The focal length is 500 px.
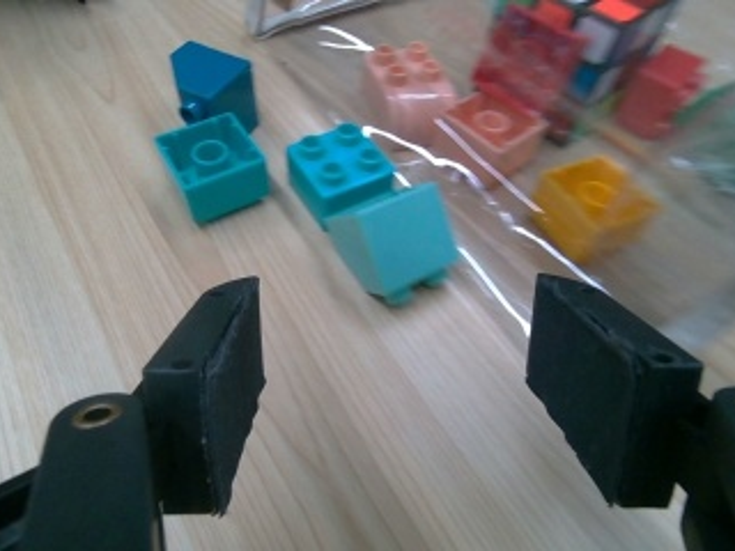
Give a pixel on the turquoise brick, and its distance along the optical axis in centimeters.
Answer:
[396, 239], 16.3 centimeters

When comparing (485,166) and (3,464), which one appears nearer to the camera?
(3,464)

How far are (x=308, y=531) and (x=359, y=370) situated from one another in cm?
4.9

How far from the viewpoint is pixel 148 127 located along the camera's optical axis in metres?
0.220

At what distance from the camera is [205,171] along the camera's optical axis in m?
0.180

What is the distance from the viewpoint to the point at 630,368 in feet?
0.234

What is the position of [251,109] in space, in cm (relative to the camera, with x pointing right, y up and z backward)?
(-5.0, 7.1, -21.2)

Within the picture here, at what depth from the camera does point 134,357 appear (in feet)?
0.519

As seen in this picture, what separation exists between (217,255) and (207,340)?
115 millimetres

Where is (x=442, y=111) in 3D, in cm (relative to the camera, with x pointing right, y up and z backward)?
(3.2, 7.1, -21.7)

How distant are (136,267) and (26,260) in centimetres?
3.9

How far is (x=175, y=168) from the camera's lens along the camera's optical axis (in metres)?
0.182

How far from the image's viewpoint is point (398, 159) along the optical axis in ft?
0.717

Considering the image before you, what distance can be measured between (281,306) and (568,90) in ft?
0.496

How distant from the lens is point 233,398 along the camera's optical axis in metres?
0.079

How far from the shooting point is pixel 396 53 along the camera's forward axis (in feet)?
0.755

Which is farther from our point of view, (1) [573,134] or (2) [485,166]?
(1) [573,134]
